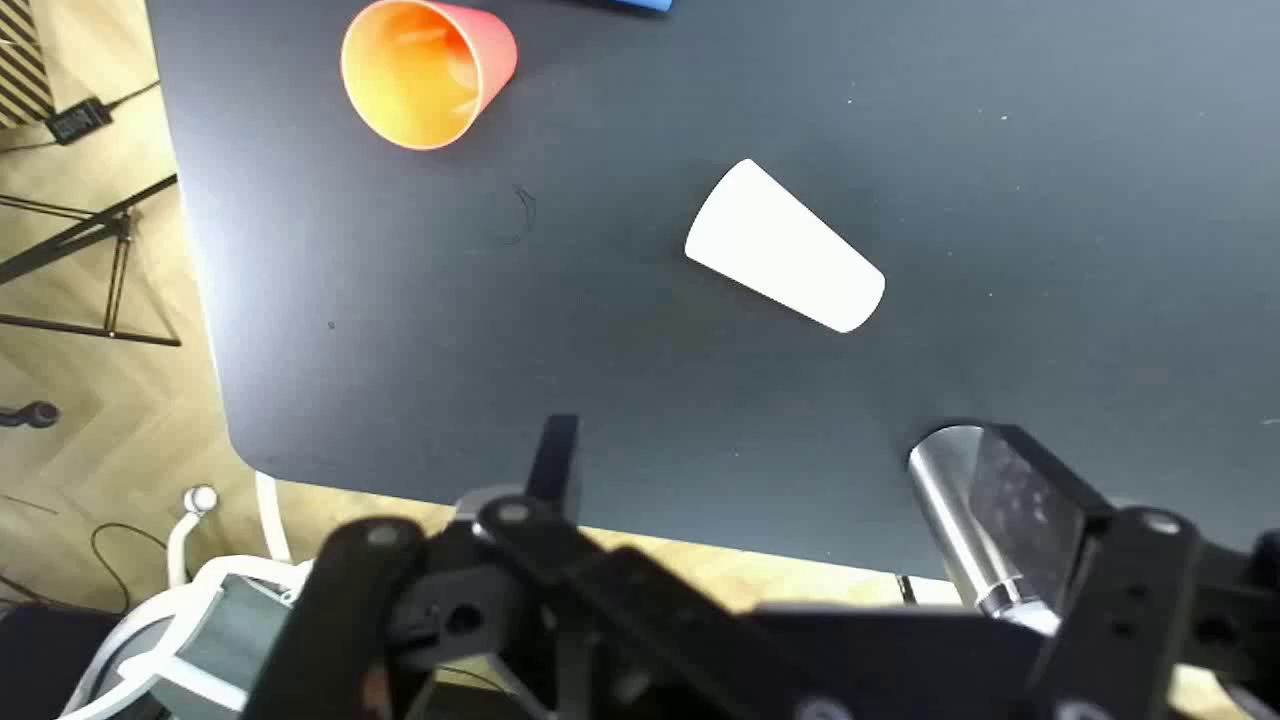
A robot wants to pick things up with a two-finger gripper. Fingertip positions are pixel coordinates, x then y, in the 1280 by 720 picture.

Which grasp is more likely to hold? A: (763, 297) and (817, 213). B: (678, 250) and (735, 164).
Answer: A

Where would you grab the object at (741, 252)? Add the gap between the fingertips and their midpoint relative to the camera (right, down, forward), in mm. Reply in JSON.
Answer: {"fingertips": [[764, 299], [822, 215]], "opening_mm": 89, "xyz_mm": [128, -91, 638]}

